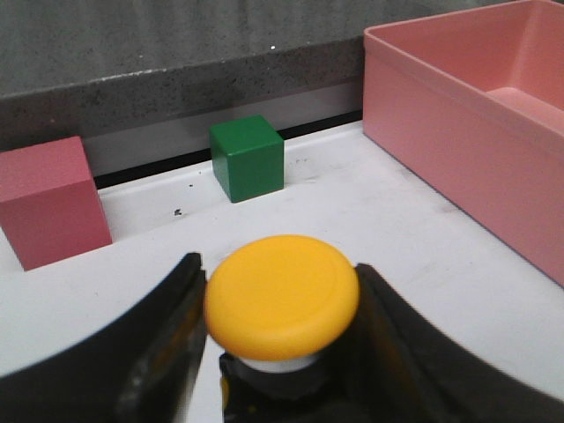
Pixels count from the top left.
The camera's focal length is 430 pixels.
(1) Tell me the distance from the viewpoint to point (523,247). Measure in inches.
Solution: about 11.9 in
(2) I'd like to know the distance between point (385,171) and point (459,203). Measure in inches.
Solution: about 2.8 in
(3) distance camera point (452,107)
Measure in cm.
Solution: about 31.7 cm
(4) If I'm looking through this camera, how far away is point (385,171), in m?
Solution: about 0.391 m
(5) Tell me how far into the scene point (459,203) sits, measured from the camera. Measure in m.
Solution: about 0.345 m
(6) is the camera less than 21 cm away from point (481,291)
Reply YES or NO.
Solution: NO
